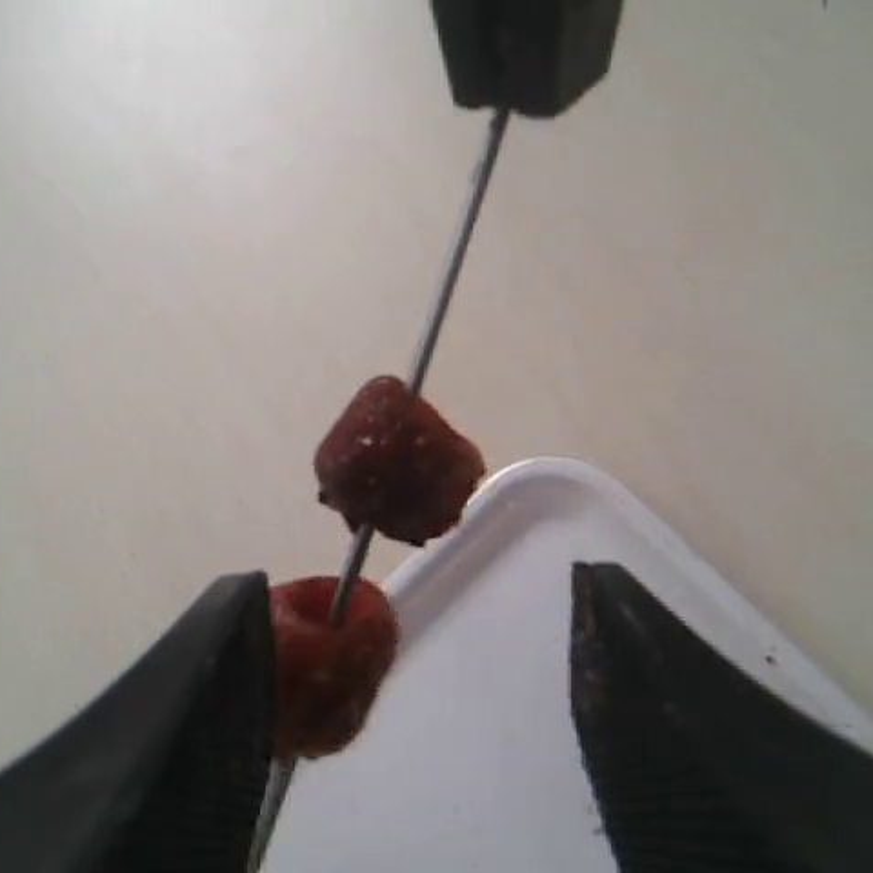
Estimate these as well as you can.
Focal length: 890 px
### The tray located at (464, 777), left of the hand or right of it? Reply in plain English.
My answer: right.

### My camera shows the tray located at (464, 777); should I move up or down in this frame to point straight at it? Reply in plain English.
The answer is down.

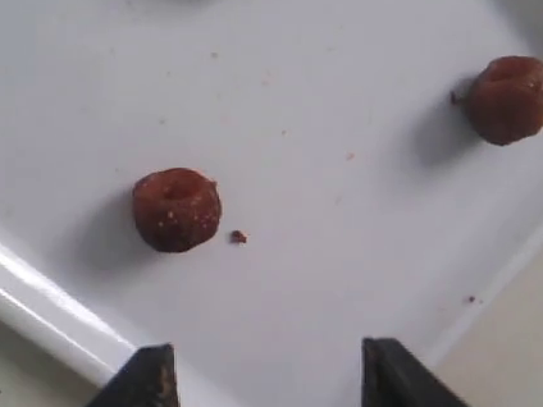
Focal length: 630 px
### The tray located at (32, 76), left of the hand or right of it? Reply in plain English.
My answer: left.

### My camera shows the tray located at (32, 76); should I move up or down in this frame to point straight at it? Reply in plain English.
The answer is up.

